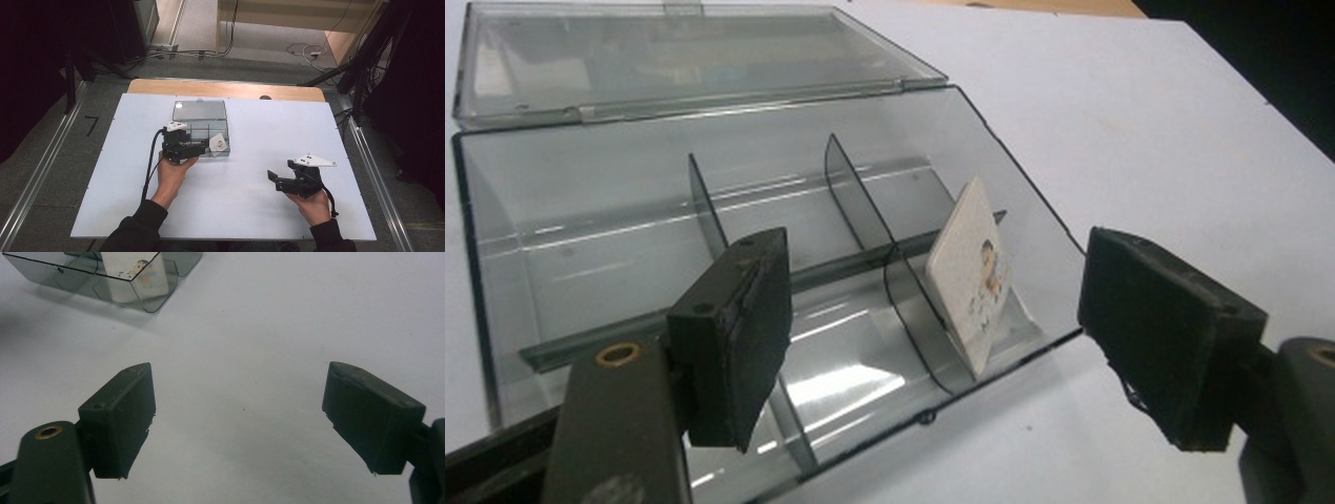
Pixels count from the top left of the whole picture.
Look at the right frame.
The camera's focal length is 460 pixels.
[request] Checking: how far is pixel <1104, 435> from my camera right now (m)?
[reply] Approx. 0.187 m.
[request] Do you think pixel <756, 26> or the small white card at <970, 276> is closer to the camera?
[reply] The small white card at <970, 276>.
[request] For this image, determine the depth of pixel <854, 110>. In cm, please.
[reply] Approx. 19.8 cm.
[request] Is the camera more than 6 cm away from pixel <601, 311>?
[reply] Yes.
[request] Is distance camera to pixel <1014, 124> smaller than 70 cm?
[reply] Yes.
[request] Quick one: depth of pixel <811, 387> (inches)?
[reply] Approx. 6.4 in.
